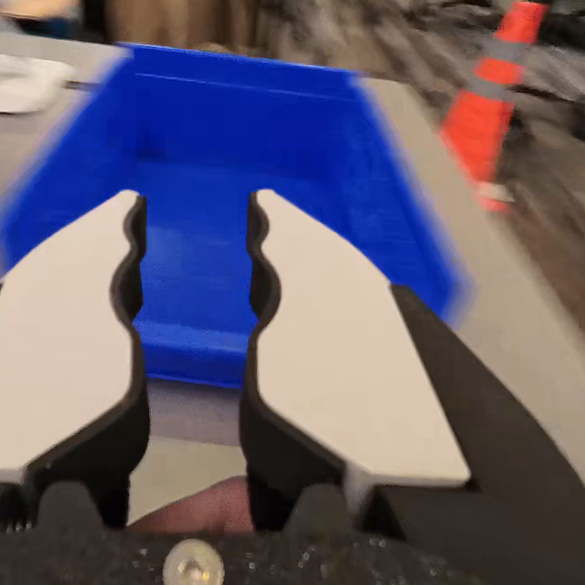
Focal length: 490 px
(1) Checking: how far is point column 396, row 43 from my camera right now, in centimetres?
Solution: approx. 355.9 cm
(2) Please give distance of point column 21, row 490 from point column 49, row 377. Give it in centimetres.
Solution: approx. 1.7 cm
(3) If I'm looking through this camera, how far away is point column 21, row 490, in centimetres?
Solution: approx. 6.0 cm
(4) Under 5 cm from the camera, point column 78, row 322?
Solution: no
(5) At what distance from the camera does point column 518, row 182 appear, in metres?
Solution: approx. 2.217 m
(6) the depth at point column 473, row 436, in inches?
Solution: approx. 3.0 in
